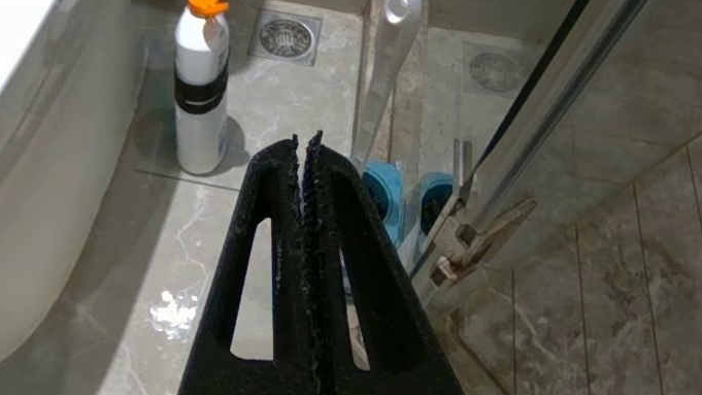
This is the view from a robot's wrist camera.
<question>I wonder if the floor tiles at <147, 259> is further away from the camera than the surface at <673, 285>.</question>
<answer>No.</answer>
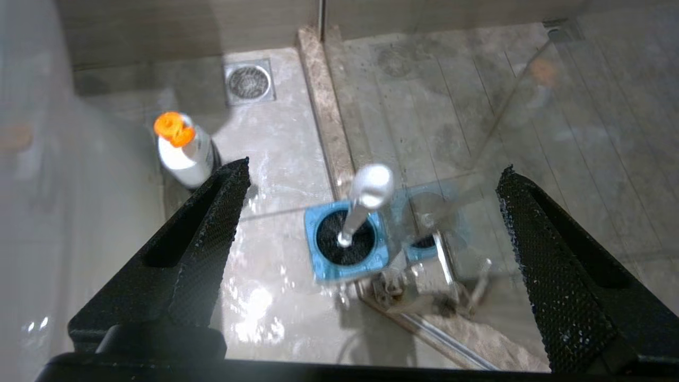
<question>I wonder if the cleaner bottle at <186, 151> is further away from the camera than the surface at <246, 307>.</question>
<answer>No.</answer>
